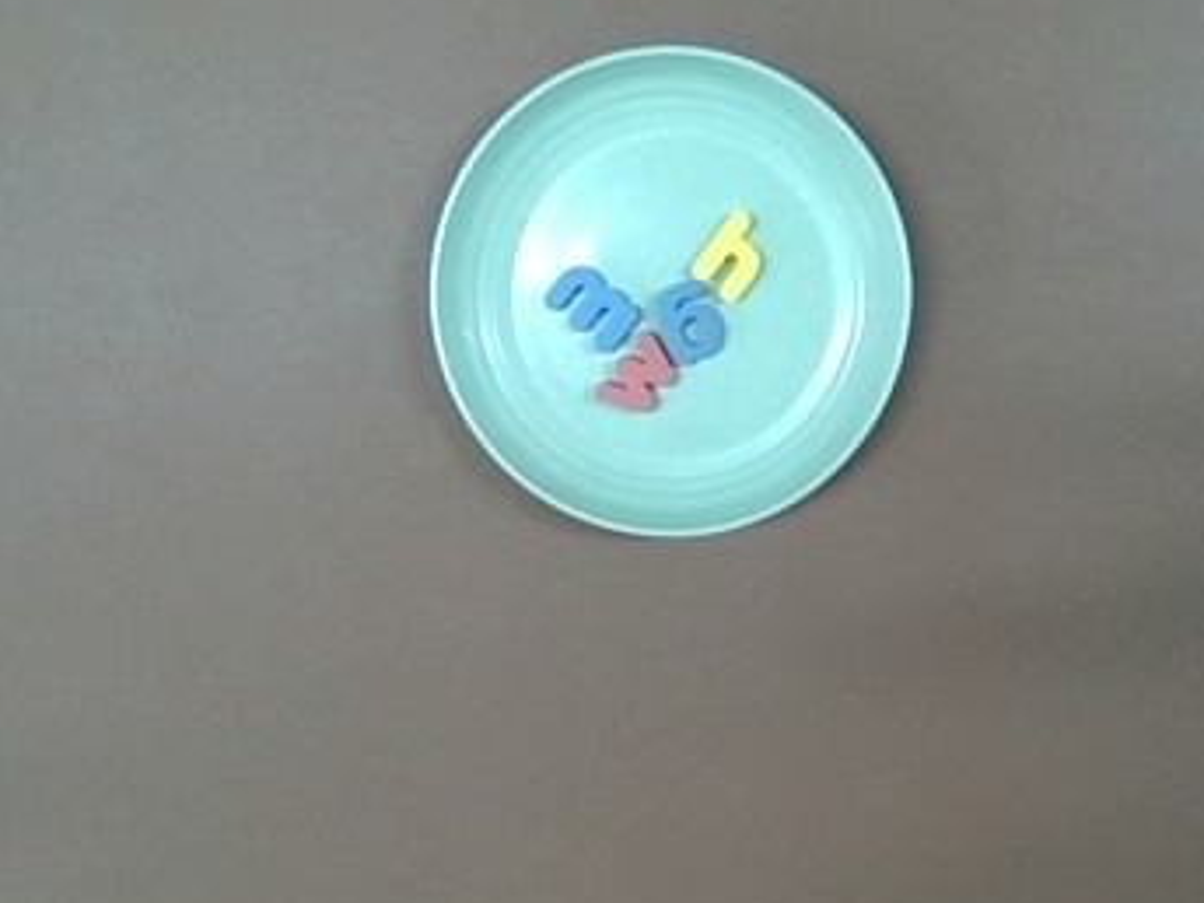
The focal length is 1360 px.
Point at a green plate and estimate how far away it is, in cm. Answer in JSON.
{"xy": [670, 131], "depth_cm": 56.5}
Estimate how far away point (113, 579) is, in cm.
61.6
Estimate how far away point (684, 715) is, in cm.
62.3
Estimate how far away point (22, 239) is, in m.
0.586
